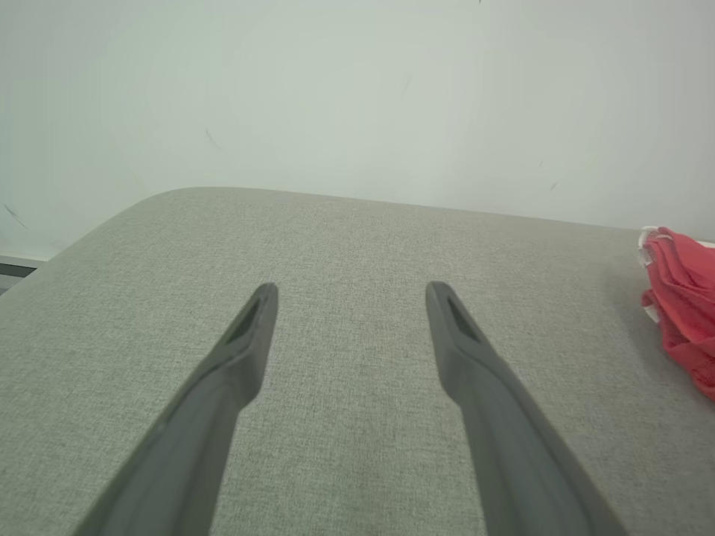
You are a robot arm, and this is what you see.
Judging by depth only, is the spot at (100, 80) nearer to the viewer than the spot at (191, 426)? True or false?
false
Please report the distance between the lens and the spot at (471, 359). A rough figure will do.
Depth: 8 centimeters.
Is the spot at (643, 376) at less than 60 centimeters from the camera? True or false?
true
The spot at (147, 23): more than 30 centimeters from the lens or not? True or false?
true
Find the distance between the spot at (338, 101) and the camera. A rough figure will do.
Depth: 58 centimeters.
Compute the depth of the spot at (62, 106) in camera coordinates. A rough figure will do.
It's about 59 centimeters away.
